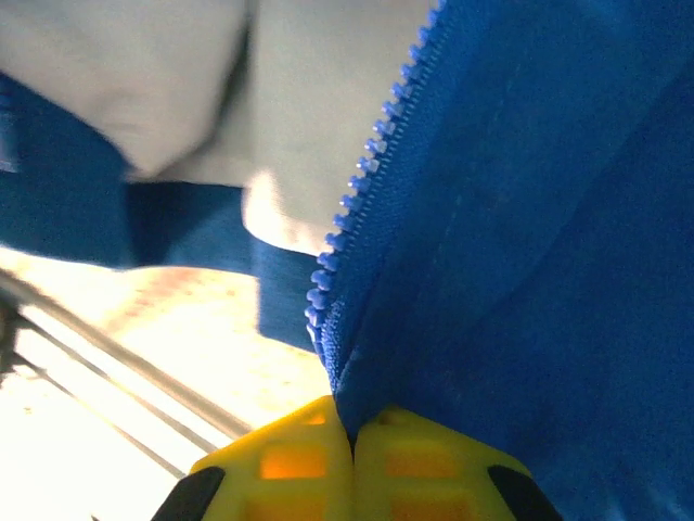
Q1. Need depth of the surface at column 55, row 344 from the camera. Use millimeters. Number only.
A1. 277

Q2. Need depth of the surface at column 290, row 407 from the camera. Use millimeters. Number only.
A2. 210

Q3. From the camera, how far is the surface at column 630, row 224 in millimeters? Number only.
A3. 127

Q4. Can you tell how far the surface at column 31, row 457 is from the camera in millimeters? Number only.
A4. 304

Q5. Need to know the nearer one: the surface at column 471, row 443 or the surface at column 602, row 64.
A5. surface at column 471, row 443

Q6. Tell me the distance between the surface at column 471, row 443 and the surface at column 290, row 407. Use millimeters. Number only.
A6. 154

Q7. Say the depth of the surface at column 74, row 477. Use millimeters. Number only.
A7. 288

